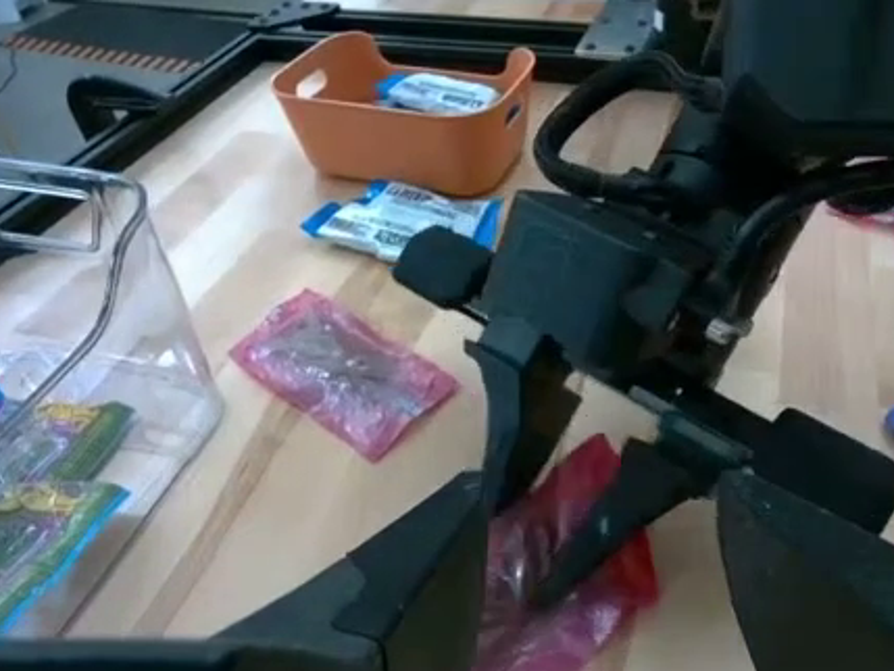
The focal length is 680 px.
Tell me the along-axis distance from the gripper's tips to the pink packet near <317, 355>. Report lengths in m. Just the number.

0.219

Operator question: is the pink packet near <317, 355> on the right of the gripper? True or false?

false

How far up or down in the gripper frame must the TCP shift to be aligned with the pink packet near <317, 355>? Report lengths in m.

down: 0.046

